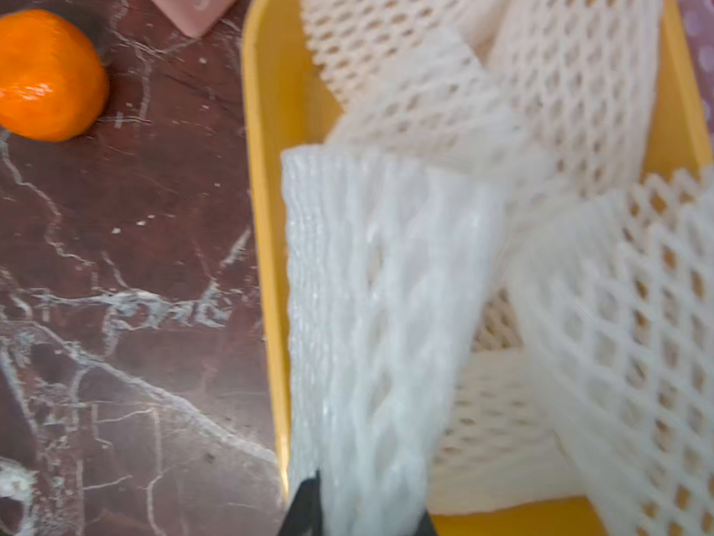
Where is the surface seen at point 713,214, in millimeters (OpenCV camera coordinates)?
(87, -12, 108)

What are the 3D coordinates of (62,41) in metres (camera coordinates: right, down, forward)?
(-0.151, -0.109, 0.221)

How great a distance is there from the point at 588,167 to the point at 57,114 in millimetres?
249

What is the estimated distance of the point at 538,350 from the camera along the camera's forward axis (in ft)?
0.39

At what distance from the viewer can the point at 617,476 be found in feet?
0.39

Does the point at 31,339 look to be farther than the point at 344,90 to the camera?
Yes

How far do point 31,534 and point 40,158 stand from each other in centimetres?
19.4

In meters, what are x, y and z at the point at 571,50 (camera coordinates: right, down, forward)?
(0.073, -0.069, 0.149)

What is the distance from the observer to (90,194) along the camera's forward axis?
0.828 ft

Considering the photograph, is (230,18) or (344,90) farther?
(230,18)

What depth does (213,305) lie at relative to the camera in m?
0.24

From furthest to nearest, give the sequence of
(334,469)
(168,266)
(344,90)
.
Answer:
(168,266) > (344,90) > (334,469)

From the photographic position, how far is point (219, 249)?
0.24m

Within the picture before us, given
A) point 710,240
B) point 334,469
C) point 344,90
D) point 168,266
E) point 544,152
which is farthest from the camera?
point 168,266

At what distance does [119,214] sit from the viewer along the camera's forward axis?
0.25m

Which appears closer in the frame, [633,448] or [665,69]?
[633,448]

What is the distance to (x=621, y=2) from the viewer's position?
14.5 centimetres

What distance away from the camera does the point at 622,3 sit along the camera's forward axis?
5.71 inches

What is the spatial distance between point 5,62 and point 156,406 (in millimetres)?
180

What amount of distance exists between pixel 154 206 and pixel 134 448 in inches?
4.80

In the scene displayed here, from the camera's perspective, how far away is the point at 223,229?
242 mm

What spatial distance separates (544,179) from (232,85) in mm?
181

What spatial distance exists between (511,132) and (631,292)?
6.4cm
